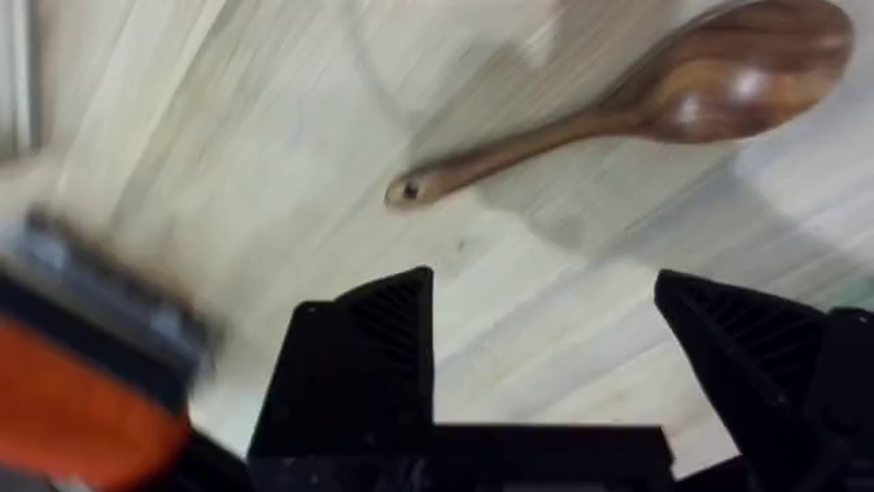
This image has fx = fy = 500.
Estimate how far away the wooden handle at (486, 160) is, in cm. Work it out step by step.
True size ≈ 15.0 cm
Opposite edges: (385, 199), (608, 115)
Apparent size = √((608 - 385)² + (199 - 115)²) = 238 px
Depth = focal length · true size / apparent size = 500 · 15.0 / 238 = 31.5 cm
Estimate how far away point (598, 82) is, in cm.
28.5
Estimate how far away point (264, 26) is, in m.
0.31
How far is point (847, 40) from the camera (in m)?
0.23
